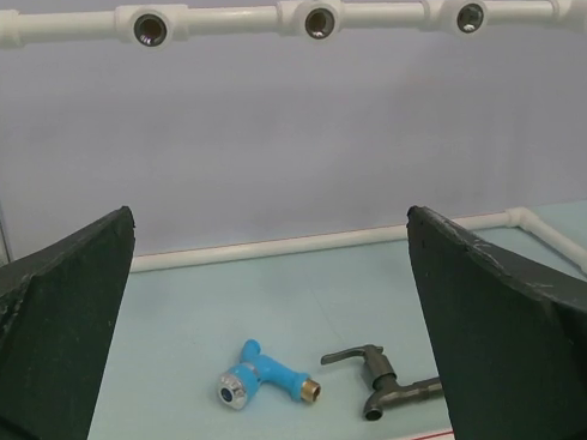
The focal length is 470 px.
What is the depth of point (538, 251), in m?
0.749
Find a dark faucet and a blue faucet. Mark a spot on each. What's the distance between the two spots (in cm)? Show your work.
Dark faucet: at (389, 395), depth ≈ 47.1 cm
Blue faucet: at (256, 368), depth ≈ 50.1 cm
Offset in the image plane ≈ 13.7 cm
Depth offset = 50.1 - 47.1 = 3.0 cm
Distance = √(offset in the image plane² + depth offset²) = √(13.7² + 3.0²) = 14.0 cm
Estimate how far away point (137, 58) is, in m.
0.667
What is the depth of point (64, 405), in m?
0.102
